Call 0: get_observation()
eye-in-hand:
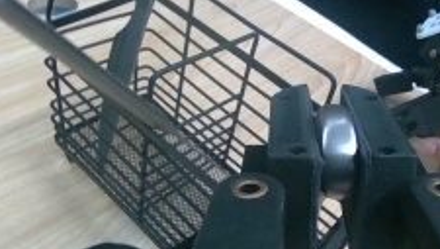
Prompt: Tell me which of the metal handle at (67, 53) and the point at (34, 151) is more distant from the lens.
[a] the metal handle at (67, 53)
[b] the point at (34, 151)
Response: [b]

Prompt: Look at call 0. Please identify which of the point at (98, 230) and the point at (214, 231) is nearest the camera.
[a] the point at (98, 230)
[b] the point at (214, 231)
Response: [b]

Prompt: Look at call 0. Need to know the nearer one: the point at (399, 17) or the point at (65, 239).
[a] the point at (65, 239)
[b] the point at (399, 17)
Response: [a]

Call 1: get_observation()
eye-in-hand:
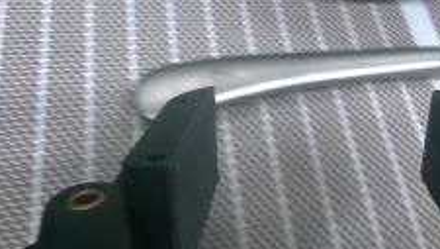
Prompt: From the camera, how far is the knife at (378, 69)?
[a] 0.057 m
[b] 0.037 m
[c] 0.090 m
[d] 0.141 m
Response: [d]

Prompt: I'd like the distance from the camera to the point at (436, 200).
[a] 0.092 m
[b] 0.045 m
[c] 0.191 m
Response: [a]

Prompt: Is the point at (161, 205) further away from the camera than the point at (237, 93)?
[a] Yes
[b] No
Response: [b]

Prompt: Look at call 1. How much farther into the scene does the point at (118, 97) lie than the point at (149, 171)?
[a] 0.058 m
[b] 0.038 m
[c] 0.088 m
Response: [a]

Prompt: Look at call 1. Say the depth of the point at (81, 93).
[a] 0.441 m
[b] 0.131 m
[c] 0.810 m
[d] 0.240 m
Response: [b]

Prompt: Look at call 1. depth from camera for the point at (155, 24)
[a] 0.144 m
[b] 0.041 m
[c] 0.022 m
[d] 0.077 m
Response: [a]

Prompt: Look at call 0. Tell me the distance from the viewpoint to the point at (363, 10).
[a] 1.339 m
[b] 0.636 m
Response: [a]

